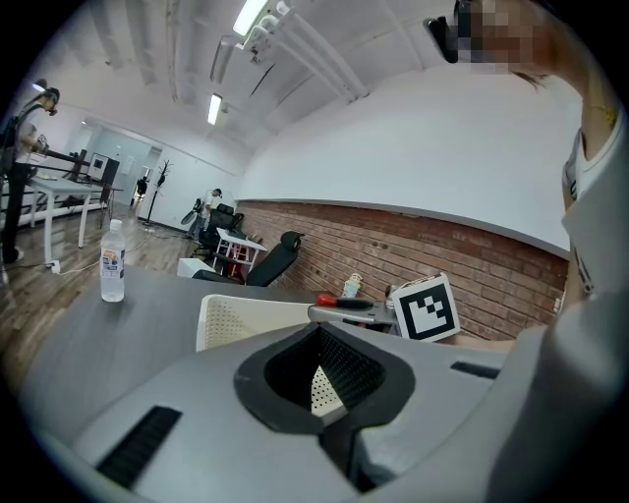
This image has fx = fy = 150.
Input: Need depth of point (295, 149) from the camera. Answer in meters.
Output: About 1.903 m
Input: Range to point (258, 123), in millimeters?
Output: About 2657 mm
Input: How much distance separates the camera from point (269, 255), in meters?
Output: About 1.400 m
